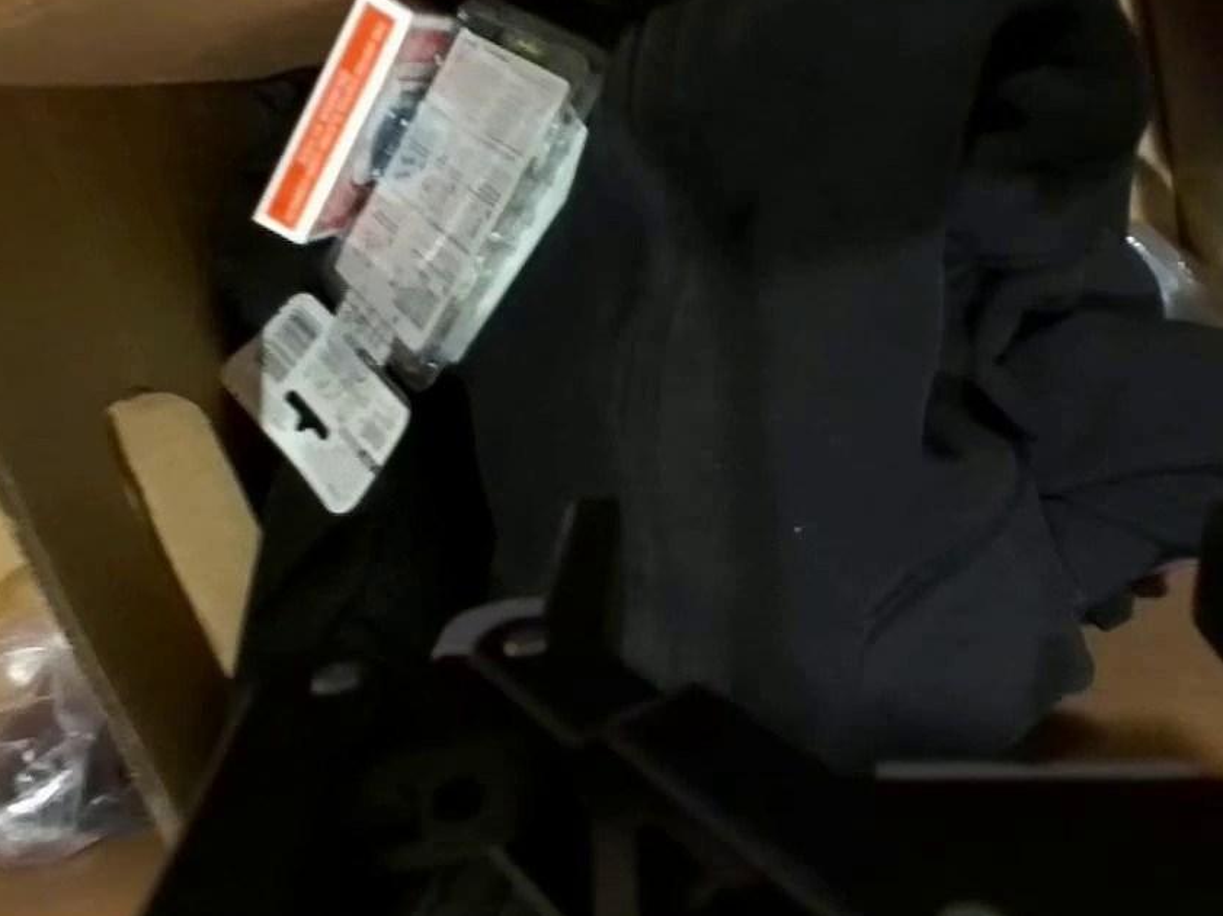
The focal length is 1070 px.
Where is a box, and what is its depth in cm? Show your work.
Pixel: (393, 44)
Opposite edges: (293, 240), (411, 6)
Apparent size = √((411 - 293)² + (240 - 6)²) = 262 px
Physical size ≈ 9.0 cm
Depth = focal length × physical size / apparent size = 1070 × 9.0 / 262 = 36.8 cm
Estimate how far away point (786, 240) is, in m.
0.298
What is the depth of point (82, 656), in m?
0.314
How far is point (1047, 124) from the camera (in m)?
0.284
